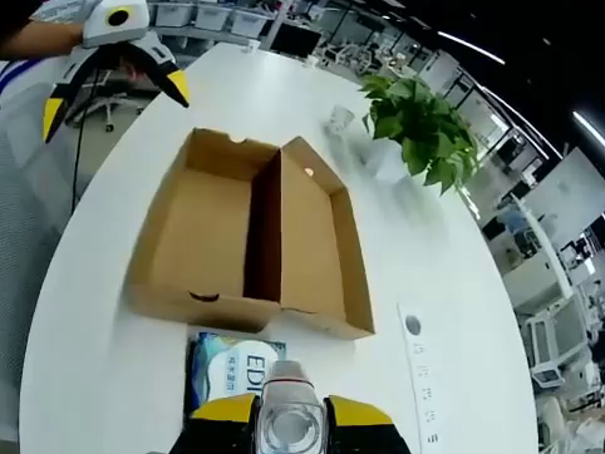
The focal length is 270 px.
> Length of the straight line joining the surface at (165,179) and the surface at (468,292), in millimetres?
713 millimetres
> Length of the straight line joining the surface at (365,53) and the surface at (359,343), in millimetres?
6346 millimetres
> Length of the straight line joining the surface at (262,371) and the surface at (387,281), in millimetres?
319 millimetres
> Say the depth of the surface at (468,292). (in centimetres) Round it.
59 centimetres
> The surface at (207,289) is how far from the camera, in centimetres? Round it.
32 centimetres
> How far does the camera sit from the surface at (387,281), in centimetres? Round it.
47 centimetres
